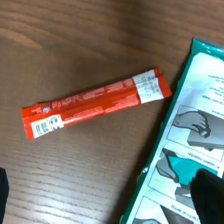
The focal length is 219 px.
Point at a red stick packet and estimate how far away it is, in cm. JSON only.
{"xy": [96, 102], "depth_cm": 22.5}
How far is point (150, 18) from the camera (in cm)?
24.7
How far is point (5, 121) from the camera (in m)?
0.232
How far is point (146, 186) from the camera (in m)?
0.199
